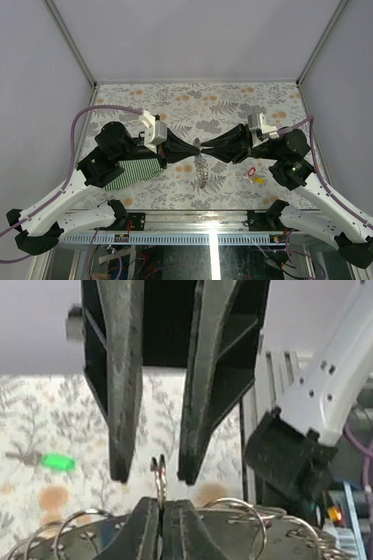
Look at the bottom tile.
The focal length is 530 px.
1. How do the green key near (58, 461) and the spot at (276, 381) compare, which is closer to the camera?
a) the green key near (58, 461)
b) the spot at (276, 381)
a
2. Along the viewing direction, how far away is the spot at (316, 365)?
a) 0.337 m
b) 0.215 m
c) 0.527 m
c
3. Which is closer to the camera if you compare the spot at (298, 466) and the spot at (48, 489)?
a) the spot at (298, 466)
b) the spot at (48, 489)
a
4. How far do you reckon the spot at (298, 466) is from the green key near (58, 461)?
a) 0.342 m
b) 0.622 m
a
